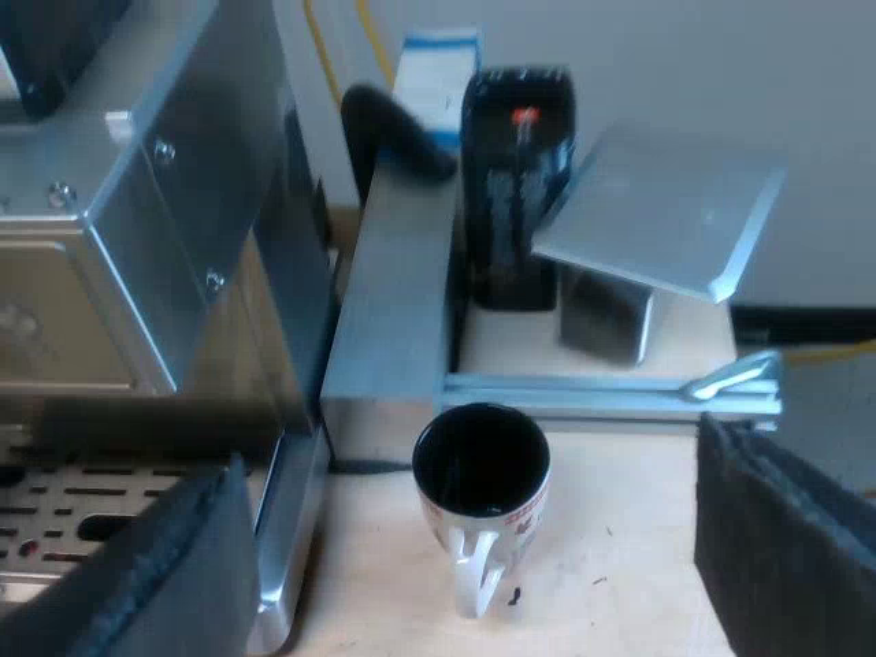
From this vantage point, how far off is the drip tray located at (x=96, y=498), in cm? approximately 55.0 cm
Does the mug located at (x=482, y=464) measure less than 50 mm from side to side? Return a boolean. false
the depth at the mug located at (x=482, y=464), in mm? approximately 542 mm
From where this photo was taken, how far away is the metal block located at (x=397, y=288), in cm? approximately 63.1 cm
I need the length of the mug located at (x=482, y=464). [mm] approximately 111 mm
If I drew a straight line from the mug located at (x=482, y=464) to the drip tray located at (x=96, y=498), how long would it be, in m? approximately 0.253 m
